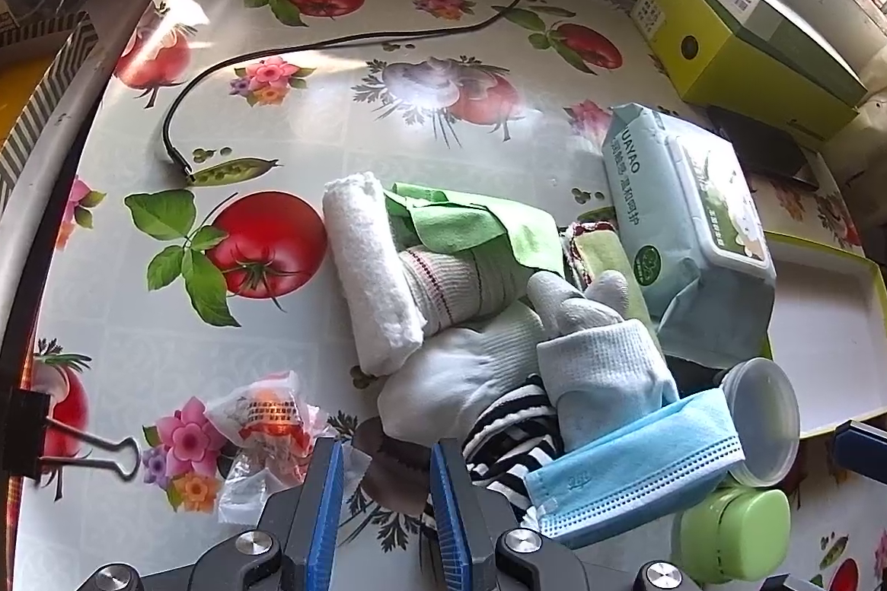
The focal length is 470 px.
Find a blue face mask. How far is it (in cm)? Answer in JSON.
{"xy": [653, 467], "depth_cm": 14.0}
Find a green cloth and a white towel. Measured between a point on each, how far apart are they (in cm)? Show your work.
Green cloth: at (446, 220), depth: about 21.2 cm
White towel: at (387, 322), depth: about 20.3 cm
Gap across the image: about 5.5 cm
Depth gap = 21.2 - 20.3 = 0.9 cm
Straight-line distance = sqrt(gap across the image^2 + depth gap^2) = sqrt(5.5^2 + 0.9^2) = 5.6 cm
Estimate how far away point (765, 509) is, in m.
0.169
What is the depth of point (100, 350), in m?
0.226
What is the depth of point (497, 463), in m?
0.187
